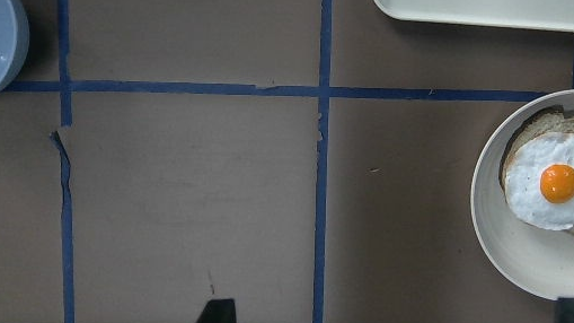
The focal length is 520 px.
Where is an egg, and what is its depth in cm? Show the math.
Pixel: (554, 173)
Endpoints: (555, 132), (555, 229)
Apparent size = 229 - 132 = 97 px
True size ~ 9.0 cm
Depth = focal length * true size / apparent size = 520 * 9.0 / 97 = 48.2 cm
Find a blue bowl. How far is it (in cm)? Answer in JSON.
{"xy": [7, 26], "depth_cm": 46.5}
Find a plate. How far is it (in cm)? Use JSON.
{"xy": [548, 263], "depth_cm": 50.9}
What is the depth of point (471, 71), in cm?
49.6
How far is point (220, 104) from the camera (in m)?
0.492
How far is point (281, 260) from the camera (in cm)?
50.7
